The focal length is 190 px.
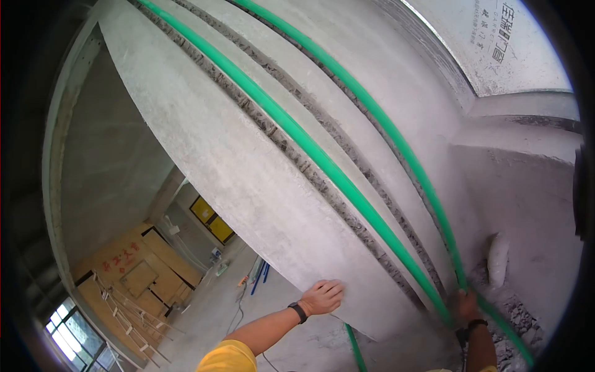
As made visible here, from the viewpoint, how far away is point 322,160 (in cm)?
30.9

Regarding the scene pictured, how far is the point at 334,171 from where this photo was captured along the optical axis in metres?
0.310

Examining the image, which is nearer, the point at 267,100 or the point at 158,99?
the point at 267,100

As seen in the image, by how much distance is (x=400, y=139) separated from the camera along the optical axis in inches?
13.73

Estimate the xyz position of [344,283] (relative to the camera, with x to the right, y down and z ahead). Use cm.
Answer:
(13.1, 25.6, 47.9)

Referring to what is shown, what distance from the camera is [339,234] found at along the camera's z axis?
44.4 centimetres

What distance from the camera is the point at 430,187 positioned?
35.6cm

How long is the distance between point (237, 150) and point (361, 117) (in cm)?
28.2

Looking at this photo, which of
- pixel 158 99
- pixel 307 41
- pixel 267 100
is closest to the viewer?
pixel 267 100

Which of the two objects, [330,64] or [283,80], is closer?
[330,64]

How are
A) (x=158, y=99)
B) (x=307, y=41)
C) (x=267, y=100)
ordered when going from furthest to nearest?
(x=158, y=99) > (x=307, y=41) > (x=267, y=100)

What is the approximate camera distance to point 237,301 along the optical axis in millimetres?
1924

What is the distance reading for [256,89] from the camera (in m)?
0.289

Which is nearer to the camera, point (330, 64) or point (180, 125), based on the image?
point (330, 64)

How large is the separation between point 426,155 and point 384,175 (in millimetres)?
128

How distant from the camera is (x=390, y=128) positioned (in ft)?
1.140

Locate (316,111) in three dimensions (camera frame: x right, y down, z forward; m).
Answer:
(0.044, -0.182, 0.403)

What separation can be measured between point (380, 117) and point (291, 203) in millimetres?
271

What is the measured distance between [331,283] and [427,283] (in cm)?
25.2

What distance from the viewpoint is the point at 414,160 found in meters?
0.353

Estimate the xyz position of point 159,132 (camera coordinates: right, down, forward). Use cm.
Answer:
(-37.9, -16.4, 40.6)

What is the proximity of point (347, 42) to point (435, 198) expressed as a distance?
16.26 inches

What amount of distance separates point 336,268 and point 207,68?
636 millimetres
